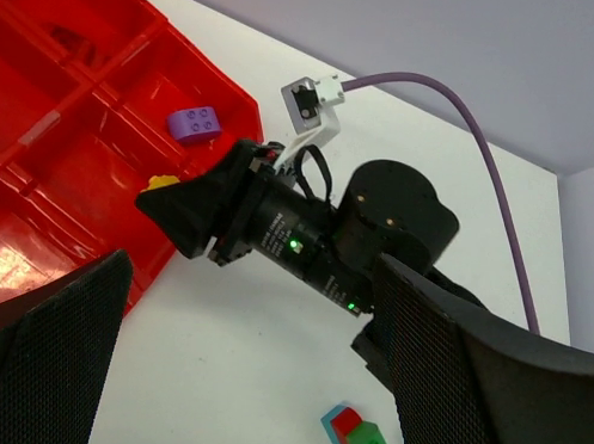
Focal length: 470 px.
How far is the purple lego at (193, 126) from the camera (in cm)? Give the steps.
Actual size ≈ 4.0 cm
Endpoints: (190, 108), (197, 142)
Size in the image = √((197 − 190)² + (142 − 108)²) = 35 px
Distance = focal length × actual size / size in the image = 470 × 4.0 / 35 = 53.7 cm
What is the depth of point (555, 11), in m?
0.574
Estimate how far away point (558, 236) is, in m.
0.872
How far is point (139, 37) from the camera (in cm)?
49.2
